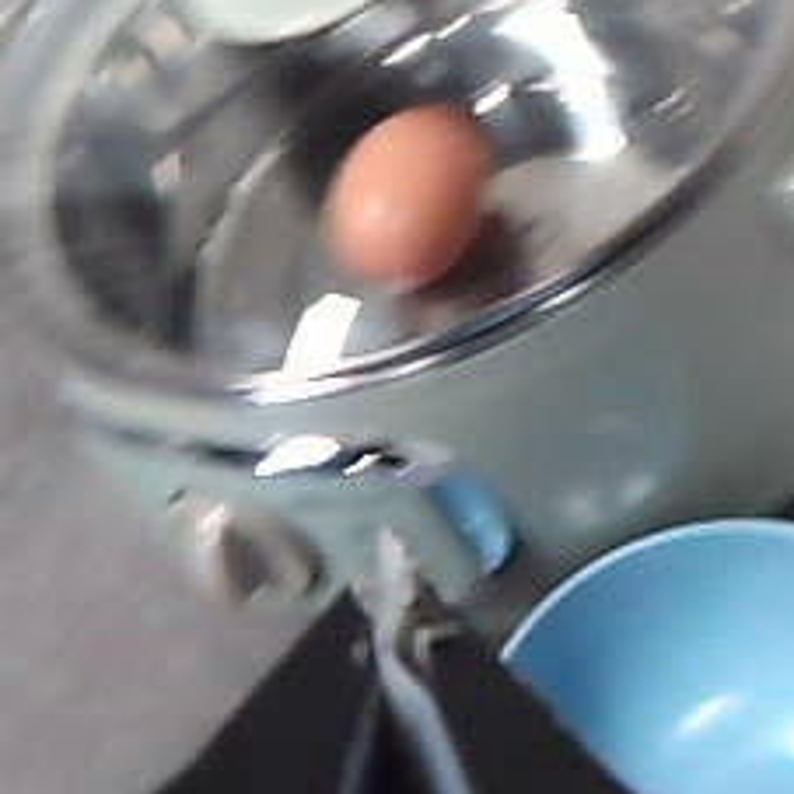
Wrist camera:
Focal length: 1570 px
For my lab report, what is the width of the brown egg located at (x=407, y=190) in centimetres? 5.5 cm
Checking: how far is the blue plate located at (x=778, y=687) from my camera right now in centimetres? 38.7 cm
